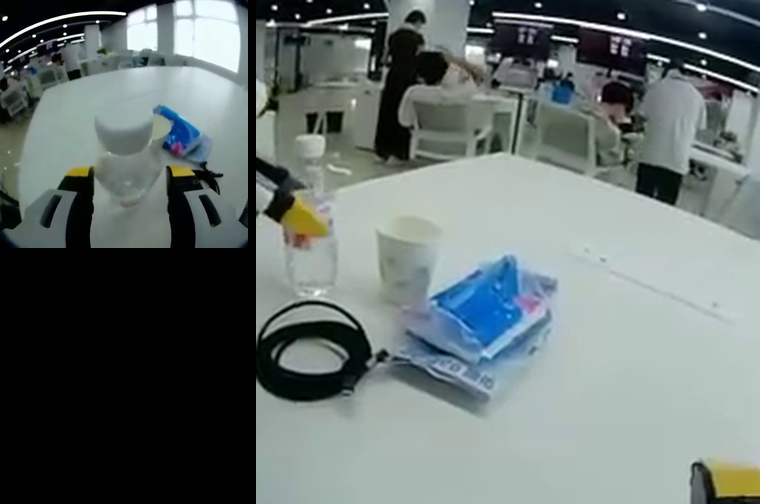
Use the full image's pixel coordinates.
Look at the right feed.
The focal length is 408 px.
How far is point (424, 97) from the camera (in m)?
2.703
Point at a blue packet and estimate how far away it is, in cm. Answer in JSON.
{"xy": [487, 318], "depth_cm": 38.3}
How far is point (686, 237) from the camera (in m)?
0.796
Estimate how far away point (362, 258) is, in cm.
53.5
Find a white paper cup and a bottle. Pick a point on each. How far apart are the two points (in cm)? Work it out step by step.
White paper cup: at (406, 258), depth ≈ 42.0 cm
Bottle: at (309, 247), depth ≈ 38.9 cm
Gap across the image ≈ 9.8 cm
Depth gap = 42.0 - 38.9 = 3.1 cm
Distance = sqrt(gap across the image^2 + depth gap^2) = sqrt(9.8^2 + 3.1^2) = 10.3 cm
